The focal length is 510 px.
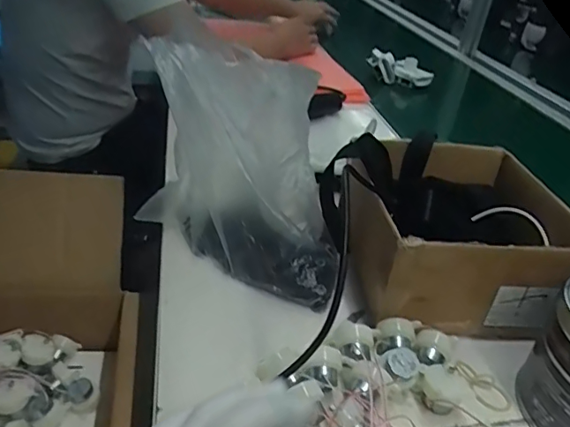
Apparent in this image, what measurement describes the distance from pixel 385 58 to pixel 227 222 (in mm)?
754

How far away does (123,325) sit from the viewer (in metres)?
0.59

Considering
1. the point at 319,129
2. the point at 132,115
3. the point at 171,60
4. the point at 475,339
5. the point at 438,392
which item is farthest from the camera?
the point at 132,115

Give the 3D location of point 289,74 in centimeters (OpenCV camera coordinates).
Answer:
(0.4, -12.6, 45.9)

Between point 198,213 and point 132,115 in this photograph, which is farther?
point 132,115

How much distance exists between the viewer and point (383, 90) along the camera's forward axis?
45.45 inches

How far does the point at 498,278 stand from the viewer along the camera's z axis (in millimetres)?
427

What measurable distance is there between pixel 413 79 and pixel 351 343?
83.9 cm

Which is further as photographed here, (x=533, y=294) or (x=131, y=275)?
(x=131, y=275)

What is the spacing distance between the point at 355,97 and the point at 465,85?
2.299ft

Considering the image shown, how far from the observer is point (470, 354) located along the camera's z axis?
1.474 ft

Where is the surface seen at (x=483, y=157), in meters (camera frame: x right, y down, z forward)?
(0.224, -0.063, 0.573)

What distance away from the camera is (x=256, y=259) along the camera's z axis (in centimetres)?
48.1

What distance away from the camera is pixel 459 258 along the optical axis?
0.41 metres

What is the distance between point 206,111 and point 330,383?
0.924 feet

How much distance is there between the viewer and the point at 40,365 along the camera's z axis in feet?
1.75

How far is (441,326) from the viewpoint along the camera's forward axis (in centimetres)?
44.8

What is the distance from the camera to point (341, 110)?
92.7 centimetres

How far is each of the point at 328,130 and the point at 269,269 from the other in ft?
1.50

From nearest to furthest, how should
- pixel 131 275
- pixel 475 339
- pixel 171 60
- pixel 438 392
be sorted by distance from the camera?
pixel 438 392, pixel 475 339, pixel 171 60, pixel 131 275

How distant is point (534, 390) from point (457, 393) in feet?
0.21

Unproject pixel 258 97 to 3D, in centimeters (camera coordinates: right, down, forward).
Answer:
(-2.4, -10.7, 46.6)

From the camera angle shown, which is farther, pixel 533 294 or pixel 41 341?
pixel 41 341
